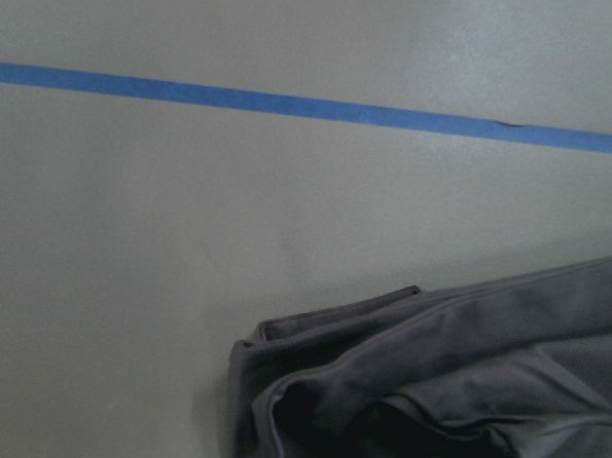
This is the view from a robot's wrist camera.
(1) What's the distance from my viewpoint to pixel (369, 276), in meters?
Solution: 0.210 m
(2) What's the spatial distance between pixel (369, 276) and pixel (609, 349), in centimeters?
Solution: 10.8 cm
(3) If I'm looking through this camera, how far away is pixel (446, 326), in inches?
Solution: 7.9 in
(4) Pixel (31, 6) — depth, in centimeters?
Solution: 22.9 cm
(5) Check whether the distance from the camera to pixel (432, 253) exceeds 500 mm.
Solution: no
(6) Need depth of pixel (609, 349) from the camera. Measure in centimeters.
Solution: 20.7 cm
